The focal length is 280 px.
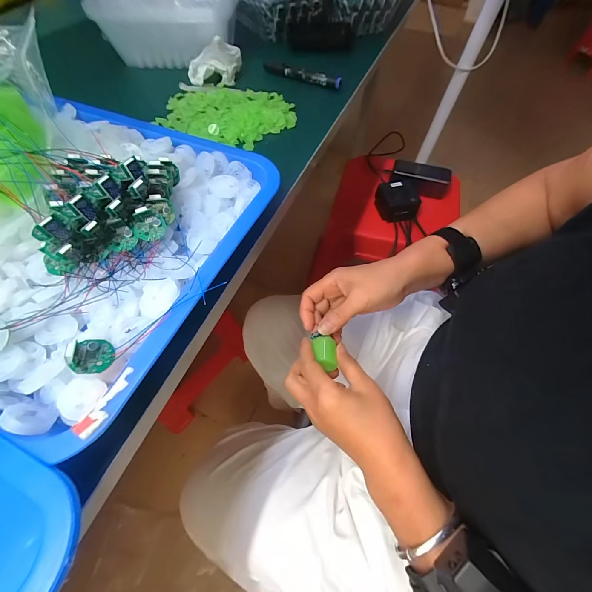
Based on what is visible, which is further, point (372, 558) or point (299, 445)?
point (299, 445)

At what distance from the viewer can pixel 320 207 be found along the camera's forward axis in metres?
1.257

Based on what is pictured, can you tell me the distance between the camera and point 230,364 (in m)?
0.883

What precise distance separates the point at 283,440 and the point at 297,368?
0.190 m

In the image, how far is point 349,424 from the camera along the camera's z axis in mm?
251

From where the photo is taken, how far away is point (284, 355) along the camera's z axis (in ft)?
1.585

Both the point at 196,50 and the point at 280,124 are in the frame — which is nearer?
the point at 280,124

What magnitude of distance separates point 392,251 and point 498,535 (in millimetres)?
514

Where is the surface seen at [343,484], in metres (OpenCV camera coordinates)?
(0.059, 0.235, 0.353)

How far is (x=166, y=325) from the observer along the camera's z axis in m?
0.196

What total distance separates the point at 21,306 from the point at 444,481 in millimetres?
369

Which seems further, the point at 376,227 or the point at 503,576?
the point at 376,227

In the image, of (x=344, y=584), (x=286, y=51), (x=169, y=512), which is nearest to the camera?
(x=344, y=584)

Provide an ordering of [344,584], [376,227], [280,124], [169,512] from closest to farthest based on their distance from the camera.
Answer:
[344,584] < [280,124] < [376,227] < [169,512]

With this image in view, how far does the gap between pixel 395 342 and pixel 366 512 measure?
0.220 m

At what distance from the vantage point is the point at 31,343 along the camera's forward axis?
203 millimetres

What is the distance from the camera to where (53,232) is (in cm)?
19.2

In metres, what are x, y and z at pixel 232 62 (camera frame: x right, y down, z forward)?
(-0.093, -0.339, 0.412)

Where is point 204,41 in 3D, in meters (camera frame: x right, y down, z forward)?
(-0.132, -0.366, 0.408)

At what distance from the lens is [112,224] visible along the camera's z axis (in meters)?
0.225

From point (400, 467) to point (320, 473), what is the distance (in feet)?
0.558

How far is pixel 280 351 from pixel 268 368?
0.044 m

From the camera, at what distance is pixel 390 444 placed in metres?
0.244
